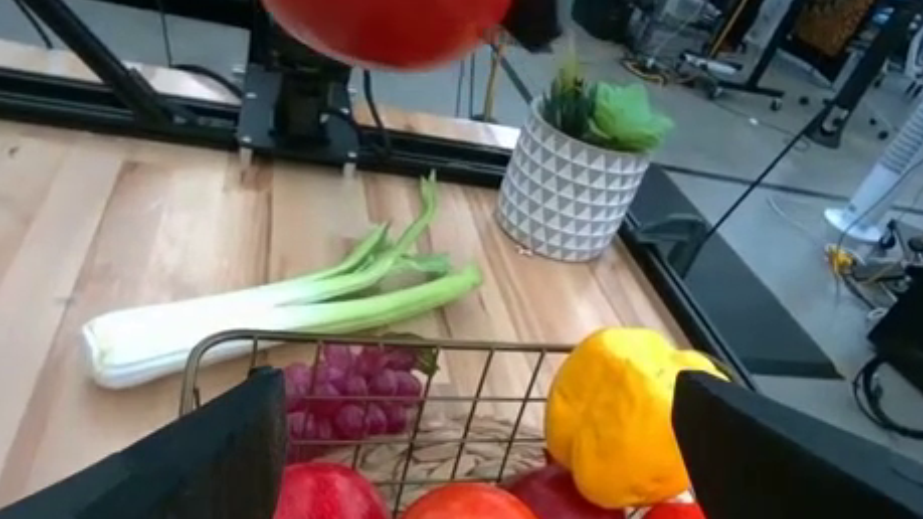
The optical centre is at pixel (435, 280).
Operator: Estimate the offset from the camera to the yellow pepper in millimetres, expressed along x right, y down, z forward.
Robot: (82, 70, 295)
